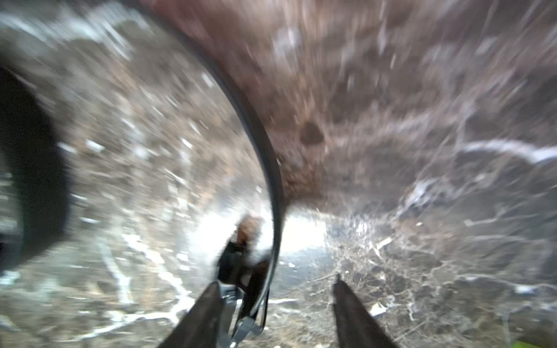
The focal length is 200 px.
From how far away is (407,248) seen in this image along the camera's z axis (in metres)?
0.14

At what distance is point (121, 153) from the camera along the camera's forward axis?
159mm

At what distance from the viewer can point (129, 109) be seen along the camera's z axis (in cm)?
15.0

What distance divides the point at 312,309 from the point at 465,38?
197mm

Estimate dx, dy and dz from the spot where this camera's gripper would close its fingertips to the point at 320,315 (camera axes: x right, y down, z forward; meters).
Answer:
(0.036, 0.055, 0.066)

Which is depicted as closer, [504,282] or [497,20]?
[497,20]

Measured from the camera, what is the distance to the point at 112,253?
0.18 meters

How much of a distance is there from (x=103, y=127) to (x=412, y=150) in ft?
0.75

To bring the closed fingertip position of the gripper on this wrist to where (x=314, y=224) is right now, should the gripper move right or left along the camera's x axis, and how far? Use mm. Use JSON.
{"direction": "right", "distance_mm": 28}

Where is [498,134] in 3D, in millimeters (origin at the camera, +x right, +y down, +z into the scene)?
(132, -24, 116)

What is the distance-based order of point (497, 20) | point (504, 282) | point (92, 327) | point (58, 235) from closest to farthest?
point (497, 20), point (504, 282), point (58, 235), point (92, 327)

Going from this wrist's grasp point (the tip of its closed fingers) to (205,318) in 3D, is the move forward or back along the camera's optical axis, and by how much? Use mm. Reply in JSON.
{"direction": "back", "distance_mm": 24}

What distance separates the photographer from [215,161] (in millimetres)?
148

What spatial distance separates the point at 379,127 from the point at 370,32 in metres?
0.05

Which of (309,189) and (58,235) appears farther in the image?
(58,235)

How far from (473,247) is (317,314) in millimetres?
120

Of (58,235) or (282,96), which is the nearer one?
(282,96)

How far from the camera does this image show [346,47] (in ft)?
0.39

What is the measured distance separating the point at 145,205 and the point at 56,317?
0.18 m

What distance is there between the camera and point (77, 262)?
7.53 inches

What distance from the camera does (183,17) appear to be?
13.0 centimetres

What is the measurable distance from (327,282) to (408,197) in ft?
0.27

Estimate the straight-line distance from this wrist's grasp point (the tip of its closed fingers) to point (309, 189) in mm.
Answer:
66

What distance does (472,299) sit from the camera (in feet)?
0.45

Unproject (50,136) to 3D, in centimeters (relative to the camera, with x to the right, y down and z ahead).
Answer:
(-19.1, -3.3, 16.6)

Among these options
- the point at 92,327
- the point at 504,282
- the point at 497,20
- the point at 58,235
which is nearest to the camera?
the point at 497,20

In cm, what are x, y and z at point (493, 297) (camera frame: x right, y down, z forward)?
(15.2, 7.8, 13.6)
